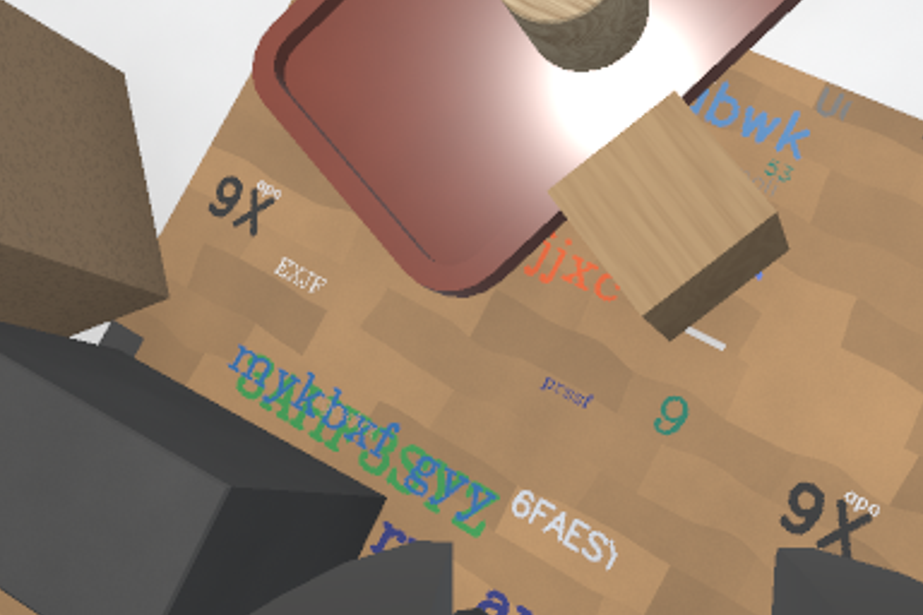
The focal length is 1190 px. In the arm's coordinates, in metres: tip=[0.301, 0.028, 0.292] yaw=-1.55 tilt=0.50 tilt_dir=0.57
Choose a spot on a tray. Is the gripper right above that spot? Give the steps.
Tray: pixel (453, 66)
Going straight down, the gripper lands at: (764, 557)
Gap right in the image ≈ -0.095 m
Gap up in the image ≈ 0.150 m
Image right, in the arm's axes = (cos(yaw), sin(yaw)) = (cos(-1.55), sin(-1.55)) = (0.021, -1.000)
Image up, in the arm's axes = (-sin(yaw), cos(yaw)) = (1.000, 0.021)
Move = gap right × image right + gap up × image up = -0.095 × (0.021, -1.000) + 0.150 × (1.000, 0.021) = (0.148, 0.098) m
Target = tip + move = (0.301, 0.028) + (0.148, 0.098) = (0.449, 0.126) m
Length of the move = √(0.148² + 0.098²) = 0.178 m
Lined up (within 0.02 m)? 0.178 ≥ 0.02, so no
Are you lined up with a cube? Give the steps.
Cube: pixel (671, 217)
Going straight down, the gripper lands at: (764, 557)
Gap right in the image ≈ -0.018 m
Gap up in the image ≈ 0.085 m
Image right, in the arm's axes = (cos(yaw), sin(yaw)) = (cos(-1.55), sin(-1.55)) = (0.021, -1.000)
Image up, in the arm's axes = (-sin(yaw), cos(yaw)) = (1.000, 0.021)
Move = gap right × image right + gap up × image up = -0.018 × (0.021, -1.000) + 0.085 × (1.000, 0.021) = (0.085, 0.020) m
Target = tip + move = (0.301, 0.028) + (0.085, 0.020) = (0.386, 0.048) m
Length of the move = √(0.085² + 0.020²) = 0.087 m
Lined up (within 0.02 m)? 0.087 ≥ 0.02, so no
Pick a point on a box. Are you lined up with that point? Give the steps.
Box: pixel (90, 484)
Going straight down, the gripper lands at: (764, 557)
Gap right in the image ≈ -0.149 m
Gap up in the image ≈ 0.015 m
Image right, in the arm's axes = (cos(yaw), sin(yaw)) = (cos(-1.55), sin(-1.55)) = (0.021, -1.000)
Image up, in the arm's axes = (-sin(yaw), cos(yaw)) = (1.000, 0.021)
Move = gap right × image right + gap up × image up = -0.149 × (0.021, -1.000) + 0.015 × (1.000, 0.021) = (0.012, 0.149) m
Target = tip + move = (0.301, 0.028) + (0.012, 0.149) = (0.313, 0.177) m
Length of the move = √(0.012² + 0.149²) = 0.149 m
Lined up (within 0.02 m)? 0.149 ≥ 0.02, so no
